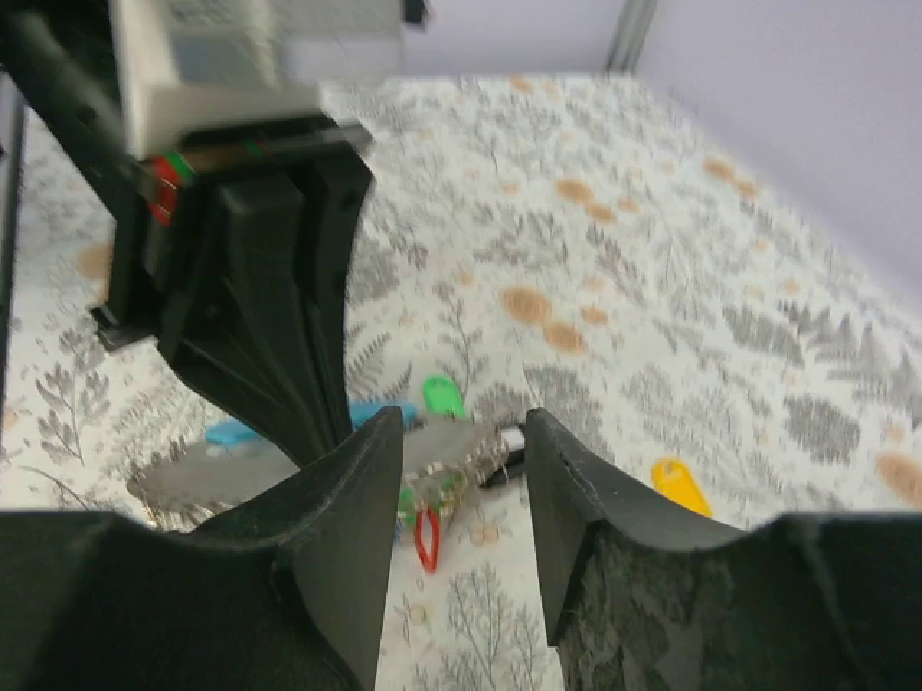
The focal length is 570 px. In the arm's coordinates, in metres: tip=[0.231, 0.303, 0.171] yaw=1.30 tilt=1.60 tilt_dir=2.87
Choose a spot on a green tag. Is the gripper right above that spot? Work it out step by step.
Green tag: pixel (440, 392)
Going straight down, the gripper lands at: (417, 617)
Error right in the image ≈ 0.007 m
Error up in the image ≈ 0.137 m
Image right, in the arm's axes = (cos(yaw), sin(yaw)) = (cos(1.30), sin(1.30)) = (0.267, 0.964)
Image up, in the arm's axes = (-sin(yaw), cos(yaw)) = (-0.964, 0.267)
Move = error right × image right + error up × image up = 0.007 × (0.267, 0.964) + 0.137 × (-0.964, 0.267) = (-0.130, 0.043) m
New position = tip + move = (0.231, 0.303) + (-0.130, 0.043) = (0.101, 0.346) m
Distance to move = √((-0.130)² + 0.043²) = 0.137 m
Lined up (within 0.02 m)? 0.137 ≥ 0.02, so no
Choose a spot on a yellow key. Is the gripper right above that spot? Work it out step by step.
Yellow key: pixel (673, 481)
Going straight down, the gripper lands at: (417, 617)
Error right in the image ≈ 0.150 m
Error up in the image ≈ 0.083 m
Image right, in the arm's axes = (cos(yaw), sin(yaw)) = (cos(1.30), sin(1.30)) = (0.267, 0.964)
Image up, in the arm's axes = (-sin(yaw), cos(yaw)) = (-0.964, 0.267)
Move = error right × image right + error up × image up = 0.150 × (0.267, 0.964) + 0.083 × (-0.964, 0.267) = (-0.040, 0.167) m
New position = tip + move = (0.231, 0.303) + (-0.040, 0.167) = (0.191, 0.470) m
Distance to move = √((-0.040)² + 0.167²) = 0.172 m
Lined up (within 0.02 m)? 0.172 ≥ 0.02, so no
